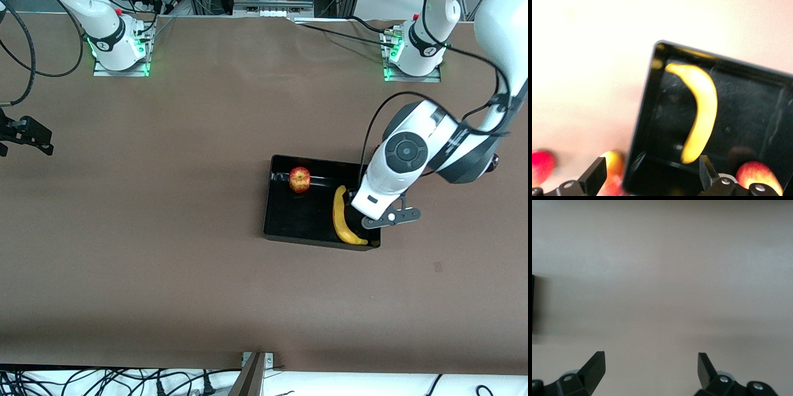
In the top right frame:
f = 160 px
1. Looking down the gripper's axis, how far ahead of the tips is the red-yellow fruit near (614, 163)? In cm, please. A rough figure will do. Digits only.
15
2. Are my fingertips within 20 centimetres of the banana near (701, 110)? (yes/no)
yes
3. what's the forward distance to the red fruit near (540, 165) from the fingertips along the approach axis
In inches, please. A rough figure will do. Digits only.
6
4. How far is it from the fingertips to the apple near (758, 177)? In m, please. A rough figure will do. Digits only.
0.22
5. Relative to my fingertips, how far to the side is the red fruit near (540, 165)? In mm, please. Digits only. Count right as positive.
-254
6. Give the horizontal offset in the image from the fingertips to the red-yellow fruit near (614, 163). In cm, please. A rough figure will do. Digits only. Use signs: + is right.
-9
